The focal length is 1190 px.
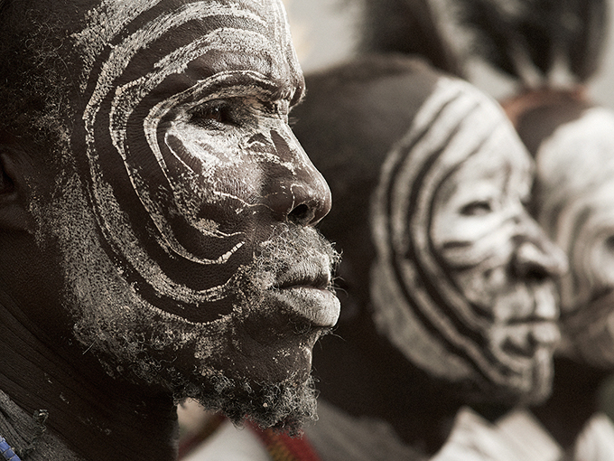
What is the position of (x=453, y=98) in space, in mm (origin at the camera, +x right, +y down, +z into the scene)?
(372, -336, 3043)

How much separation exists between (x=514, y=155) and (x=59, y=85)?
164cm

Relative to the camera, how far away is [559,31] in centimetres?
473

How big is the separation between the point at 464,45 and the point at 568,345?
1274mm

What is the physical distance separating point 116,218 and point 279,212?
0.77ft

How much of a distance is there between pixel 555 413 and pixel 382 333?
1903mm

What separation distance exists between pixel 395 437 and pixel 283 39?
54.6 inches

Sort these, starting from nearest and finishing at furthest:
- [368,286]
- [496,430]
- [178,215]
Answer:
[178,215] < [368,286] < [496,430]

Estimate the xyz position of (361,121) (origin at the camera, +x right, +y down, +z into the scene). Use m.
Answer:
(0.14, -0.27, 2.97)

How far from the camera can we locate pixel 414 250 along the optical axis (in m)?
2.94

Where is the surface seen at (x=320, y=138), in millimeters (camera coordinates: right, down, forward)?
(33, -229, 2974)

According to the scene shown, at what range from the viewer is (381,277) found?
2928 millimetres

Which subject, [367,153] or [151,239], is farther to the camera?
[367,153]

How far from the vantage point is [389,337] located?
115 inches

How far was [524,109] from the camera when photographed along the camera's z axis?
15.0ft

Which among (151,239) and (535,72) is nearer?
(151,239)

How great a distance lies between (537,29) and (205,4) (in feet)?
10.5

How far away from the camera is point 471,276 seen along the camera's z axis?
2.97m

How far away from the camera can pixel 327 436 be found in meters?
2.95

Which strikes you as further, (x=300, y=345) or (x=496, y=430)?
(x=496, y=430)

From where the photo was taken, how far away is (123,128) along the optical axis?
168cm

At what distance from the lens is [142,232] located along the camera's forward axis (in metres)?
1.69

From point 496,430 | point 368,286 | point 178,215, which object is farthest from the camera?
point 496,430
